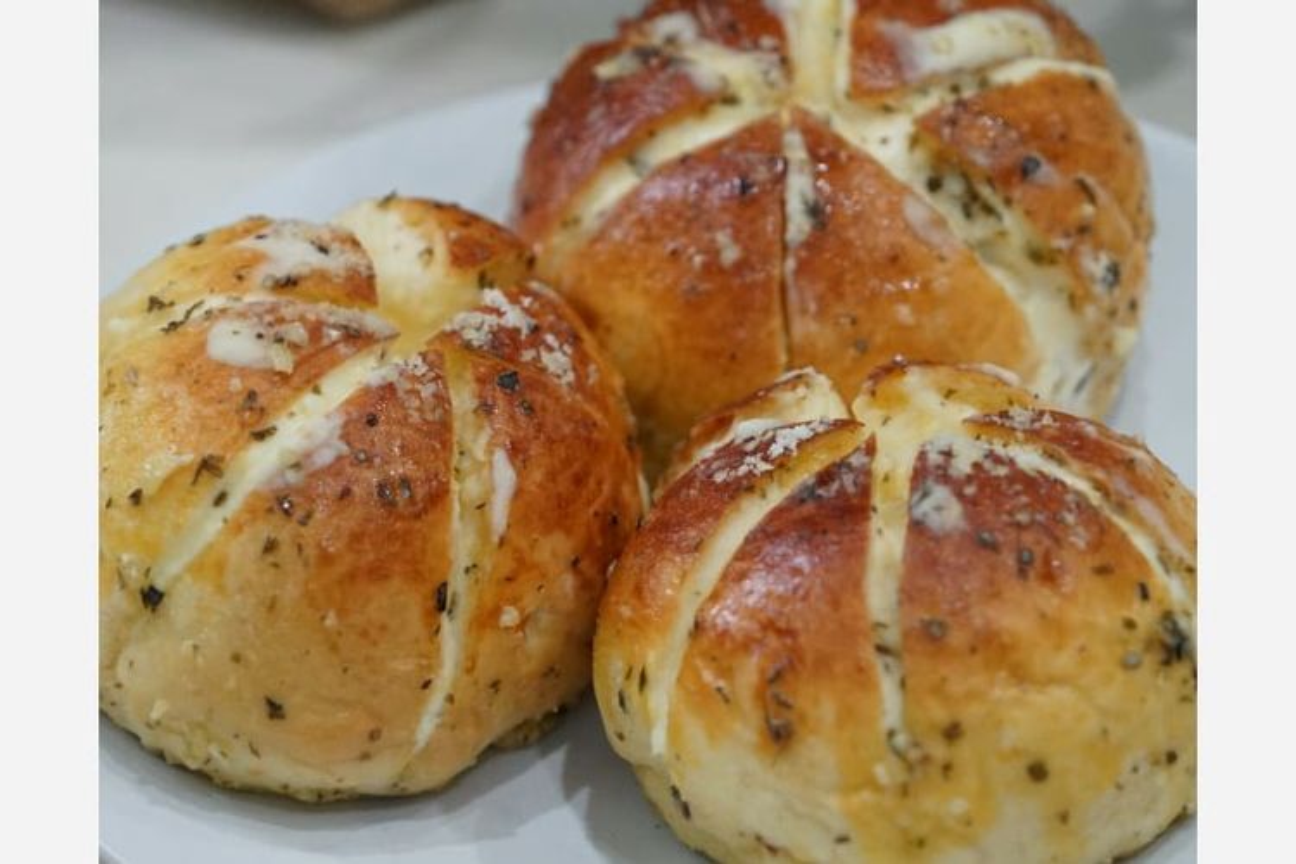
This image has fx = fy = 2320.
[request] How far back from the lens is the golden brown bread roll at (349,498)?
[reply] 37.6cm
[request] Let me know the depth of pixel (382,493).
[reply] 37.6cm
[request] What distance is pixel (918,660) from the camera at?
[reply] 34.5cm
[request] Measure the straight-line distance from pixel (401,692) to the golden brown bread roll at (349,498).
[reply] 3.3cm
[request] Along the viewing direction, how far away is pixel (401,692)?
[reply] 37.9cm
